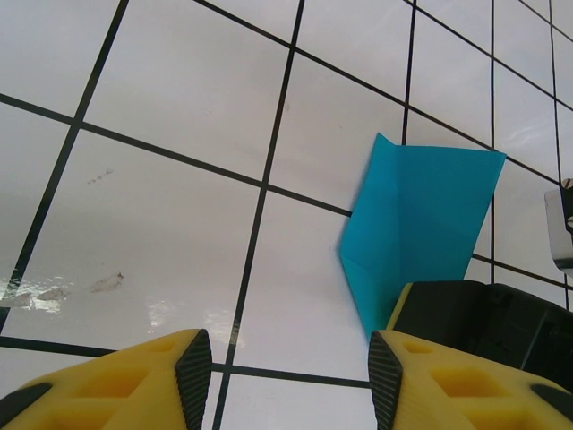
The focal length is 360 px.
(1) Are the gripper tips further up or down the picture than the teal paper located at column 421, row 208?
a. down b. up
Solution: a
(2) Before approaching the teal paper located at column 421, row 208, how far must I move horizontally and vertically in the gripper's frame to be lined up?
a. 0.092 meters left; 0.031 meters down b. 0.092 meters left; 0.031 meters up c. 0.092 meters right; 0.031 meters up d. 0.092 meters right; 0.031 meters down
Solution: d
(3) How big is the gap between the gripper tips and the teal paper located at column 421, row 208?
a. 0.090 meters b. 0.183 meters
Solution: b
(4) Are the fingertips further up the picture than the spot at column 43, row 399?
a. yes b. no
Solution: a
